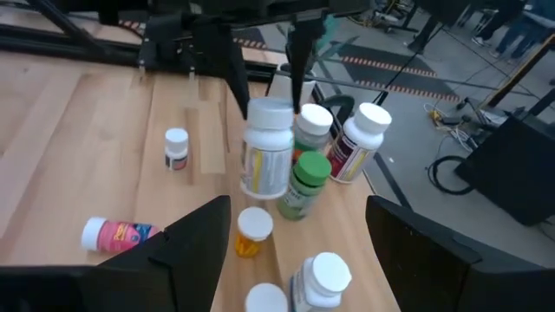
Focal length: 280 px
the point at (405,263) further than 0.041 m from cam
Yes
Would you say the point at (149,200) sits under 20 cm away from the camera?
No
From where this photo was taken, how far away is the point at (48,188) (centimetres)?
Around 38.2 cm.
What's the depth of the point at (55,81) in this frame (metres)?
I'd say 0.528 m.
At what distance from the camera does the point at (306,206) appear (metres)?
Its depth is about 0.378 m.
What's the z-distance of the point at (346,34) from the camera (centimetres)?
Looks like 358.9 cm.
